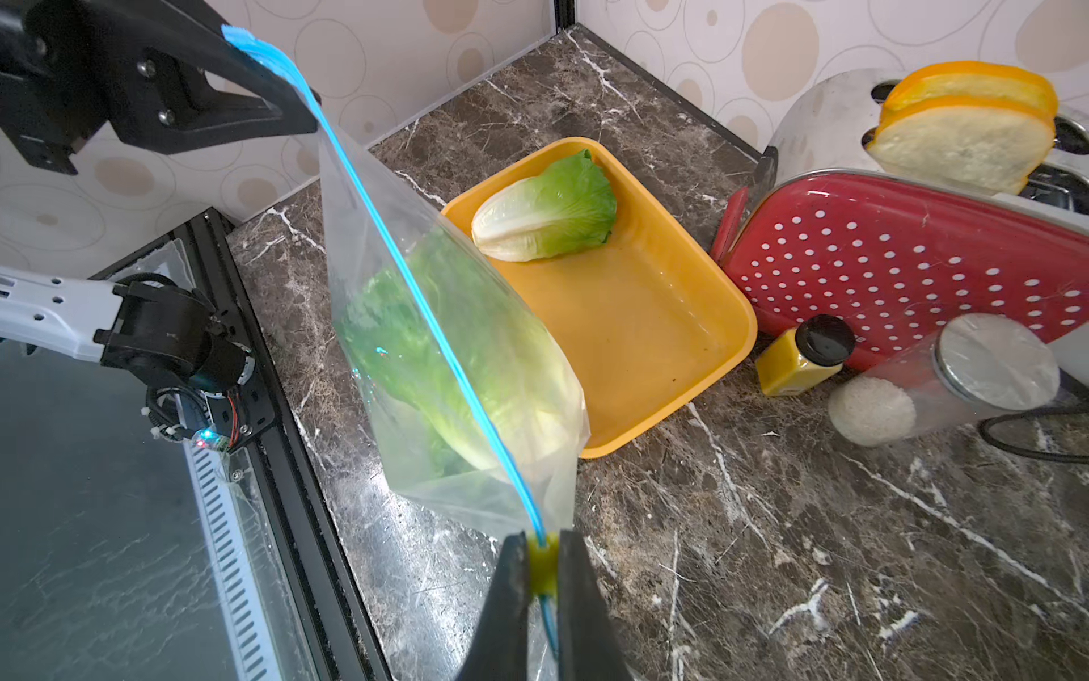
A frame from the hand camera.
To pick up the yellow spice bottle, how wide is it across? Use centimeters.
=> The yellow spice bottle has a width of 5.5 centimetres.
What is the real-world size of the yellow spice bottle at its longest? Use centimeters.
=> The length of the yellow spice bottle is about 9.7 centimetres.
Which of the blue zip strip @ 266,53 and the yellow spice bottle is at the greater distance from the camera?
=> Looking at the blue zip strip @ 266,53 and the yellow spice bottle, the one further back is the yellow spice bottle.
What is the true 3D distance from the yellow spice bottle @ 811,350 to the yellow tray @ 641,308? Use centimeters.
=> As the crow flies, the yellow spice bottle @ 811,350 to the yellow tray @ 641,308 is 18.5 centimetres.
